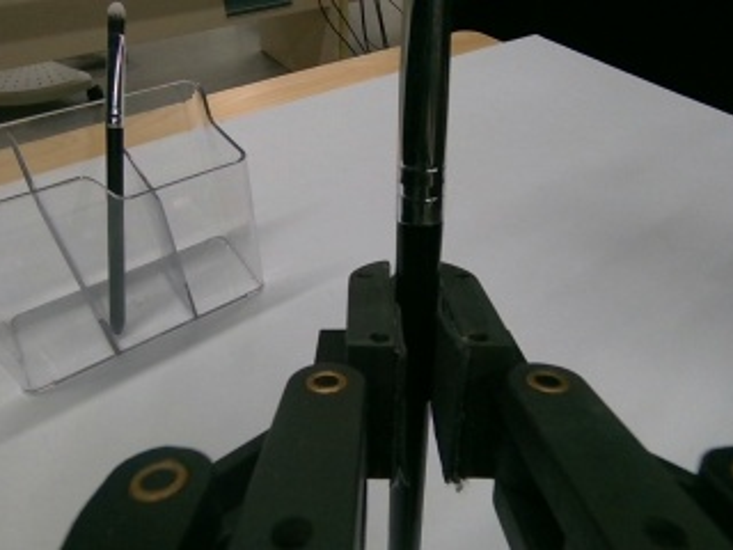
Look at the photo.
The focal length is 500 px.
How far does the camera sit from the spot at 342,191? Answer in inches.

13.9 in.

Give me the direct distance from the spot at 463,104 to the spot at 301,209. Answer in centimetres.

21.2 cm.

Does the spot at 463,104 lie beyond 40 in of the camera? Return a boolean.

False

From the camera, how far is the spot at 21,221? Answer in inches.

7.1 in.

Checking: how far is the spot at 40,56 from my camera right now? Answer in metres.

1.190 m.

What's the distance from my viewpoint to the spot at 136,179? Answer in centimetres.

23.3 cm.

